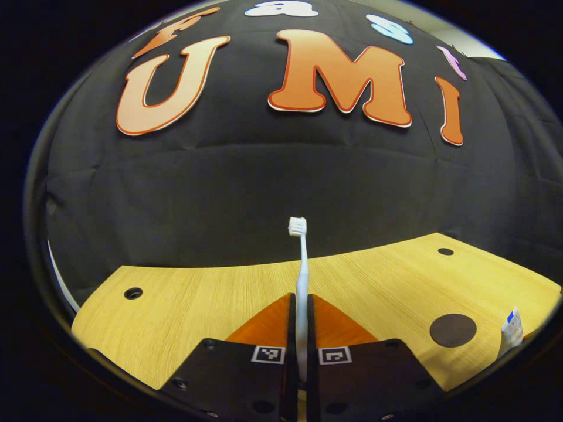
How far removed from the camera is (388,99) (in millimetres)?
340

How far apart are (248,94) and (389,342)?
0.448 m

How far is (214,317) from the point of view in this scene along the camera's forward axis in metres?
0.270

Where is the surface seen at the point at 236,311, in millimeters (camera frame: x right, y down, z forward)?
(-87, 206, 290)

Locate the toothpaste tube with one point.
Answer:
(511,331)

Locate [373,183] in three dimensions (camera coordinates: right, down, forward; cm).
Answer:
(22.9, -8.1, 42.3)

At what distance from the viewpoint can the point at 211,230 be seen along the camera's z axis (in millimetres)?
410

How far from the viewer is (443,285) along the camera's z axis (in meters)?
0.263

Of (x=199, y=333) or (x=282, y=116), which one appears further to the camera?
(x=282, y=116)

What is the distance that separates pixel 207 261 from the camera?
43.8 cm

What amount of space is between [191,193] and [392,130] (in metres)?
0.511

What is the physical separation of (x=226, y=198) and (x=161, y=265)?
0.990 feet

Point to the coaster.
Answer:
(453, 329)

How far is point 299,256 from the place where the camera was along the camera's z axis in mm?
465

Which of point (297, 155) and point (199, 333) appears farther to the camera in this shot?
point (297, 155)

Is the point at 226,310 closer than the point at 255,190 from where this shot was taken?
Yes

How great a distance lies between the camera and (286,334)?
8.3 cm

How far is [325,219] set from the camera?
440mm

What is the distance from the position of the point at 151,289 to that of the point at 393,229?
690 millimetres

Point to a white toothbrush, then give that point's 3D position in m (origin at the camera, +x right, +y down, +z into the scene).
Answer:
[302, 287], at (0.016, 0.071, 0.141)
